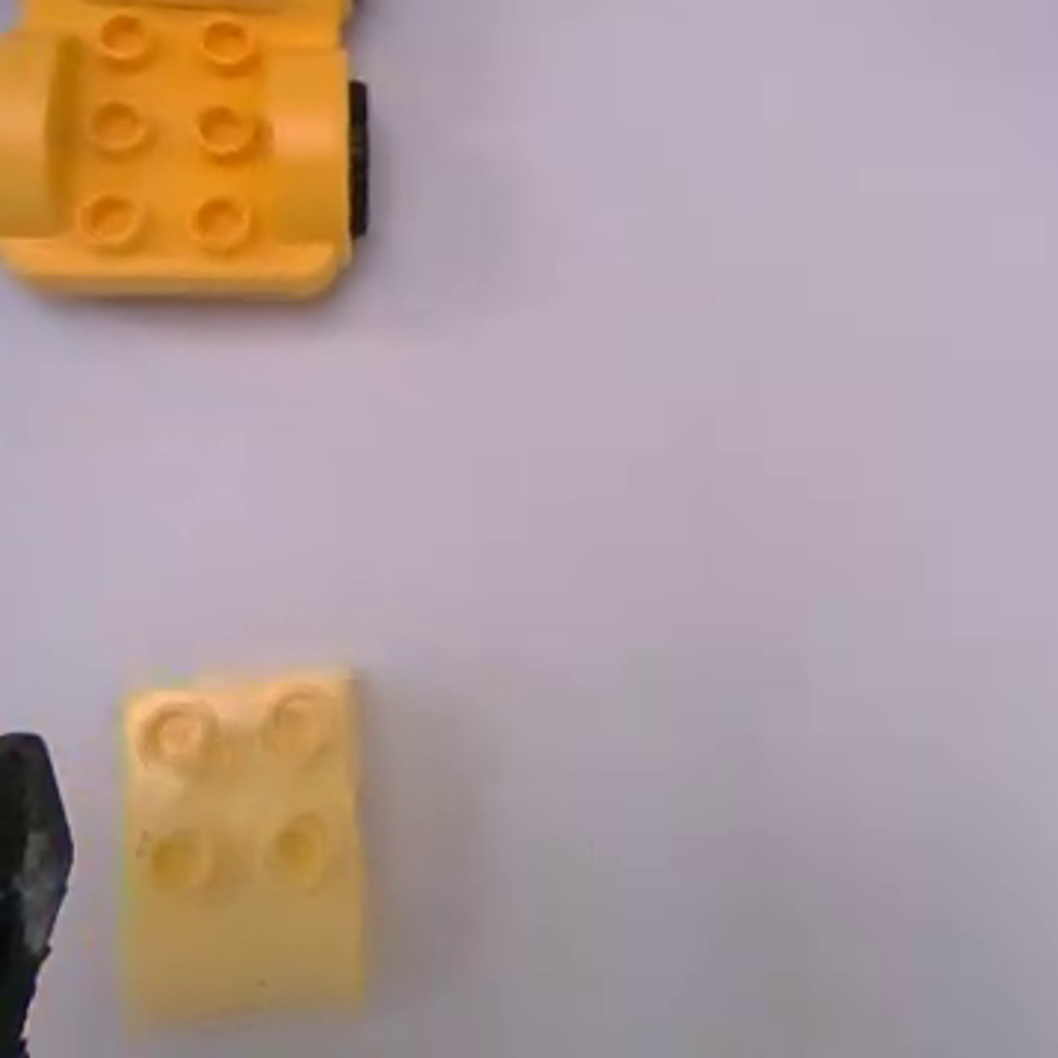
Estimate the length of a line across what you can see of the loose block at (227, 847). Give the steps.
Physical size ≈ 3.2 cm
Edges: (124, 851), (363, 842)
Size in the image = sqrt((363 - 124)^2 + (851 - 842)^2) = 239 px
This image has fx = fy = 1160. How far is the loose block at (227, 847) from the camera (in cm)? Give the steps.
Distance = focal length * physical size / size in the image = 1160 * 3.2 / 239 = 15.5 cm
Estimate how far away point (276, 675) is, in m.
0.17
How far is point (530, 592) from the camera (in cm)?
19.7
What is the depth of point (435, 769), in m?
0.19
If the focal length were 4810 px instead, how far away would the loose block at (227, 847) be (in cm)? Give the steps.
Distance = focal length * physical size / size in the image = 4810 * 3.2 / 239 = 64.4 cm
